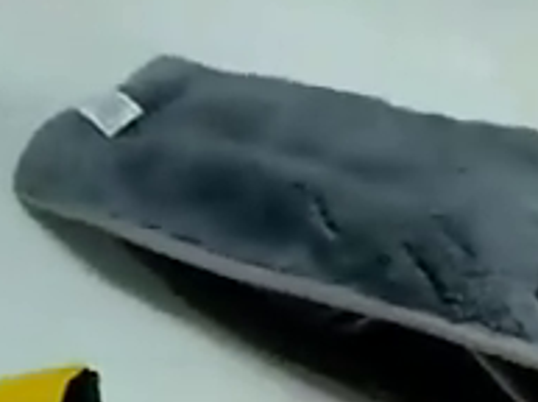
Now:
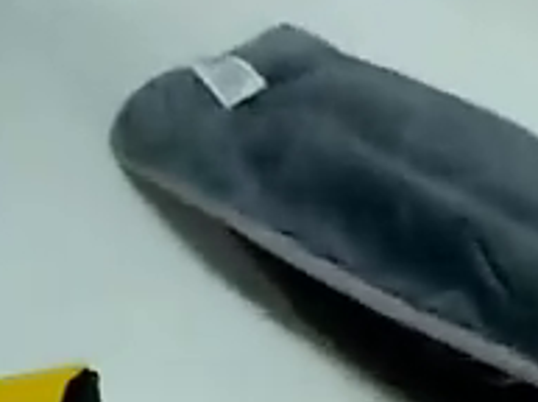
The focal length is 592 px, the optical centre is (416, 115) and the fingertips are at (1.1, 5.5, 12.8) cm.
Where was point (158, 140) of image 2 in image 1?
[48, 173]
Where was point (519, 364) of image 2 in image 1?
[357, 299]
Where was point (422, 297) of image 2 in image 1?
[270, 259]
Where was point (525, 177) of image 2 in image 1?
[381, 142]
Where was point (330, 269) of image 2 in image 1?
[190, 249]
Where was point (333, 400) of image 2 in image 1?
[213, 376]
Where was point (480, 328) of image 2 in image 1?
[319, 275]
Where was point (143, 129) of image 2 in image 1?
[36, 168]
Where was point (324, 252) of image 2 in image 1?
[185, 236]
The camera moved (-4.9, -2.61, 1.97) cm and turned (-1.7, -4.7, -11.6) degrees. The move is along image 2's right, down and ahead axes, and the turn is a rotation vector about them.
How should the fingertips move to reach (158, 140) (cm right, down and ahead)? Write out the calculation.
In image 1: (48, 173)
Lens distortion: too large to triangulate
Depth ≈ 26.4 cm
Right of the camera ≈ -12.4 cm
Down from the camera ≈ 1.2 cm
Offset = (right, down, depth) - fingertips = (-12.4, 1.2, 26.4) - (1.1, 5.5, 12.8) = (-13.5, -4.3, 13.6) cm
Between the fingers? no
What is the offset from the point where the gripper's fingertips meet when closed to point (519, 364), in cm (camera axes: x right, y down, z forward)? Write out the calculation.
In image 1: (357, 299)
Lens distortion: too large to triangulate
Depth ≈ 17.6 cm
Right of the camera ≈ 3.3 cm
Down from the camera ≈ 8.0 cm
Offset = (right, down, depth) - fingertips = (3.3, 8.0, 17.6) - (1.1, 5.5, 12.8) = (2.2, 2.5, 4.8) cm
Between the fingers? no
